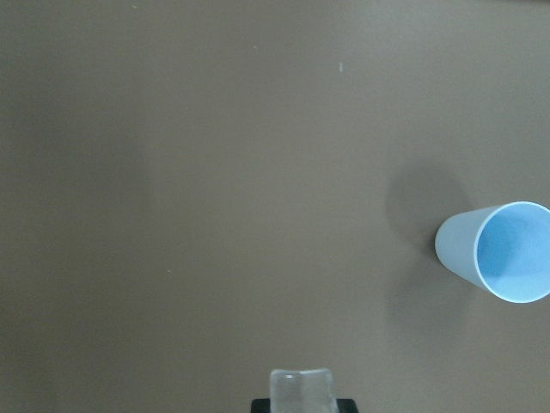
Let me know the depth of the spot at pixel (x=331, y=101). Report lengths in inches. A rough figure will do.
15
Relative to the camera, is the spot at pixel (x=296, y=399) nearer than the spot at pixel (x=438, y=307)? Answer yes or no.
Yes
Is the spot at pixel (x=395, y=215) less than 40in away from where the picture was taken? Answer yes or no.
Yes
